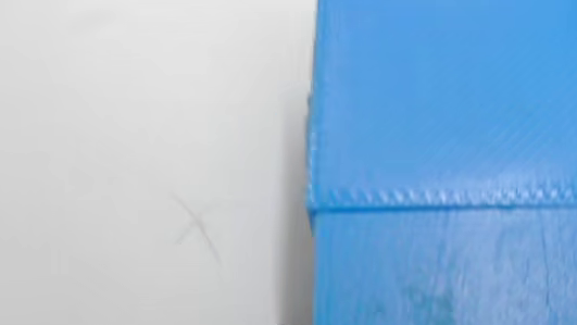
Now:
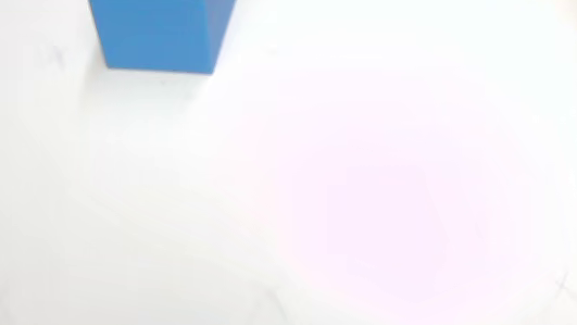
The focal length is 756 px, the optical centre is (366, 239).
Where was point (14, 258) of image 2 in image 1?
out of view
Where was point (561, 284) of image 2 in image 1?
out of view
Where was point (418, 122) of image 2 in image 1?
out of view
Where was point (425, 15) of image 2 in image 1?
out of view
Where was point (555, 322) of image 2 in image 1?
out of view
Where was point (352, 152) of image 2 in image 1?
out of view
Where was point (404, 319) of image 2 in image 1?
out of view
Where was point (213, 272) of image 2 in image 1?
out of view
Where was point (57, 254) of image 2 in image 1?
out of view
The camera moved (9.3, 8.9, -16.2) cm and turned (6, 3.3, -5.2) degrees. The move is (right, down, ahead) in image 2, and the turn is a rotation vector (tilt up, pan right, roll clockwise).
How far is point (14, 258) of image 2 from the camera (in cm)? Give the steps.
In image 1: out of view, so can't triangulate
Depth by eye ≈ 27.1 cm
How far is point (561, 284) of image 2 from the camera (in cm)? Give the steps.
In image 1: out of view, so can't triangulate
Depth by eye ≈ 29.1 cm
